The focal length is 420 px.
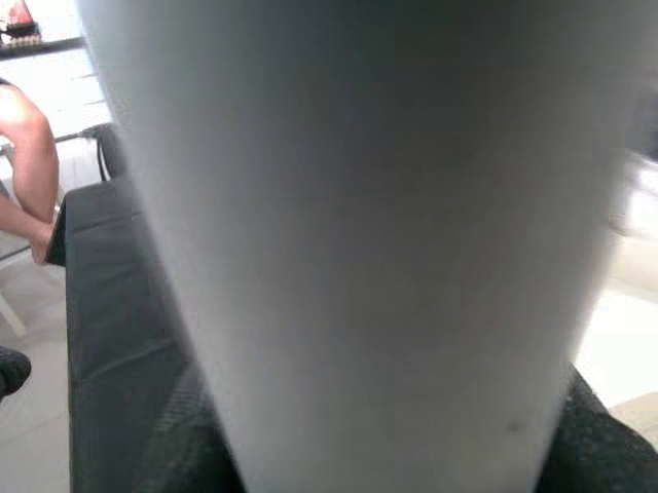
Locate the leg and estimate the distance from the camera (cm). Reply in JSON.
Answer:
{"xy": [360, 235], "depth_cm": 5.0}

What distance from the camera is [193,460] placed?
0.207ft

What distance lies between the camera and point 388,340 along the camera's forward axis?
0.055 meters

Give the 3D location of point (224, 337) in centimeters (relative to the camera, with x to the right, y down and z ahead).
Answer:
(-1.5, 1.4, 6.0)

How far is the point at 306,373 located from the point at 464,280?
0.025m

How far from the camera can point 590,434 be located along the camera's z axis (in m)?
0.063

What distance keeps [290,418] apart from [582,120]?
55mm

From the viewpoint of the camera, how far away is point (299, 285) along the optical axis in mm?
53

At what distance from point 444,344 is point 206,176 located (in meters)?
0.037

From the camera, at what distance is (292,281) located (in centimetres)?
5.3

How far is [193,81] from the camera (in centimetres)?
4.6

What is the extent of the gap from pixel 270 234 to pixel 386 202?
14 mm

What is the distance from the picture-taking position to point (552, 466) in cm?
6.4

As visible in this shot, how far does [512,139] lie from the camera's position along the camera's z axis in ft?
0.151

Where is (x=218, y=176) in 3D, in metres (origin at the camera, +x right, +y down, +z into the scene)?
(-0.013, -0.008, 0.050)
